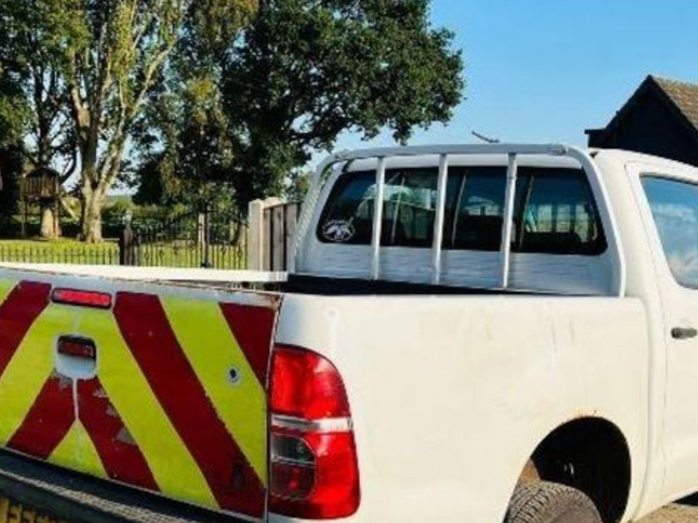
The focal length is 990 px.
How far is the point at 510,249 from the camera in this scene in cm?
441

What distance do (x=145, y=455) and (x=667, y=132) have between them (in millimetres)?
37087

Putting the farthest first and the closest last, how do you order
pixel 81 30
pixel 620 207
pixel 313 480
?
pixel 81 30, pixel 620 207, pixel 313 480

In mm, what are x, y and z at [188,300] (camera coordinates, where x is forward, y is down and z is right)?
(2745, 110, -445)

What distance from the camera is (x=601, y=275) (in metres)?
4.00

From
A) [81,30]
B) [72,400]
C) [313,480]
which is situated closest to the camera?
[313,480]

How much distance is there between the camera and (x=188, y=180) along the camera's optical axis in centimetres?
4038

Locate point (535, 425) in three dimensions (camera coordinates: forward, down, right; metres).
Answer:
(3.10, 0.52, 0.59)

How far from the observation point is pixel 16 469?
10.4 feet

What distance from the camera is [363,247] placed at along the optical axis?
502 cm

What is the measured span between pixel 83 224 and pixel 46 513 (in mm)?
32869

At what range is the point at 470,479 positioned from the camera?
9.41ft

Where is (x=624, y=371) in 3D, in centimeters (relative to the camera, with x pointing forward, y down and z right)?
(358, 40, 100)

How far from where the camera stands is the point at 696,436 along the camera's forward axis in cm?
416

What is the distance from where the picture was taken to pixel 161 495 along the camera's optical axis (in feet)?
9.32

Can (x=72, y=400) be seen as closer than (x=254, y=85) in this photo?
Yes

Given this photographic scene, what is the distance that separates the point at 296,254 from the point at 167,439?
252cm

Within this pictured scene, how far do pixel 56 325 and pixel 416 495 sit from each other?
4.14 feet

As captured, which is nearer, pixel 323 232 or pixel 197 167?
pixel 323 232

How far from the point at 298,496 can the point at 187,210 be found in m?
36.4

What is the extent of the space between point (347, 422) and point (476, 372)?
1.68ft

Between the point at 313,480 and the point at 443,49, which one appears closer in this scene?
the point at 313,480

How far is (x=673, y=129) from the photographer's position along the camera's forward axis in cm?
3699
